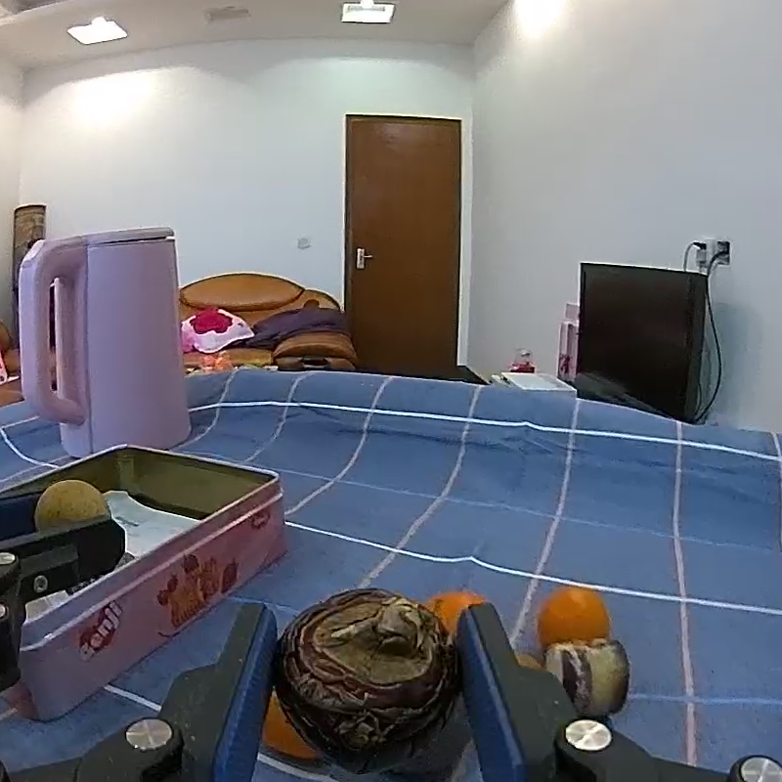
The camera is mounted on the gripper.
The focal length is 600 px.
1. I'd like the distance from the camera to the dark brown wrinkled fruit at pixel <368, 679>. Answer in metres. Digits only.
0.103
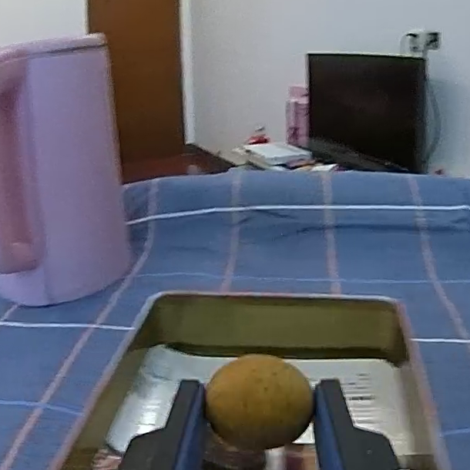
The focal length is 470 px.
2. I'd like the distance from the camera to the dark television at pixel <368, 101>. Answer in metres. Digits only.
1.771
